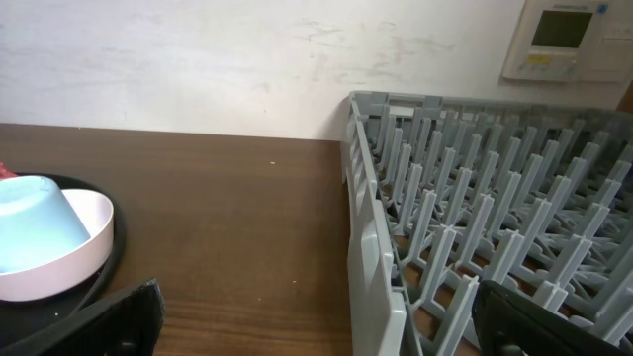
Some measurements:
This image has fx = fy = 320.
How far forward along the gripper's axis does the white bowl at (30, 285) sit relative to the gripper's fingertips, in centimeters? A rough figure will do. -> 13
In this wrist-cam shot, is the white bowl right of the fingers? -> No.
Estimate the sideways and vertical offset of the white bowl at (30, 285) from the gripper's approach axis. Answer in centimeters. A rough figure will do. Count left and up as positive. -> [23, -12]
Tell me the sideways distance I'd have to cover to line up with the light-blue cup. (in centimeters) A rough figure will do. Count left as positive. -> 23
